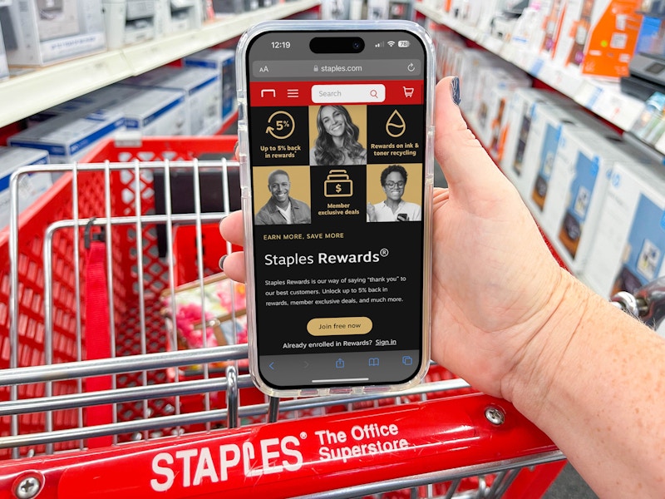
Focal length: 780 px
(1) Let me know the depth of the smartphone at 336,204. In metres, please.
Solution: about 0.331 m
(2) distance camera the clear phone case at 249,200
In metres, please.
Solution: about 0.328 m
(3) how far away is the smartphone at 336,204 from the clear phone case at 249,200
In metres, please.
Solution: about 0.036 m
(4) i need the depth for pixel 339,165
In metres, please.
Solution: about 0.328 m
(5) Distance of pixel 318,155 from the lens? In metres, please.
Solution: about 0.327 m
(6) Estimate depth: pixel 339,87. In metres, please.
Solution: about 0.325 m
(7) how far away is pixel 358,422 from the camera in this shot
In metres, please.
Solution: about 0.308 m
